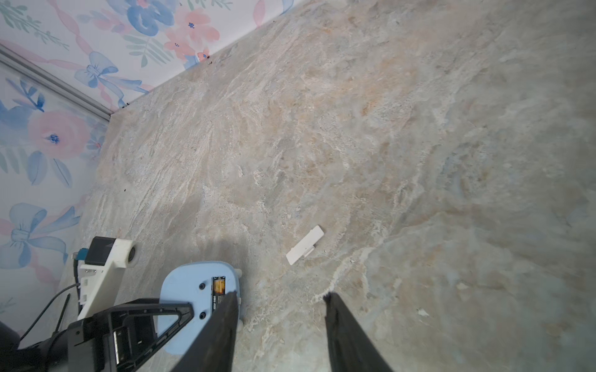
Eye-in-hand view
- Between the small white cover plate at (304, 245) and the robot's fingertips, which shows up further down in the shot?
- the robot's fingertips
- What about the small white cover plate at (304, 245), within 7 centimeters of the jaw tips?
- no
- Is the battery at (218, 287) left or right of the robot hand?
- left
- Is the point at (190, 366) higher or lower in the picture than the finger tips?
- lower
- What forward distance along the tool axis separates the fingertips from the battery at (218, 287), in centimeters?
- approx. 11.3 centimeters
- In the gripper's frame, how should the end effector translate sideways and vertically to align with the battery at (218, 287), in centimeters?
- 8.3 centimeters left; 12.9 centimeters down
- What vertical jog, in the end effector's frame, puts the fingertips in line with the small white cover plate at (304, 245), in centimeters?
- 9.7 centimeters down
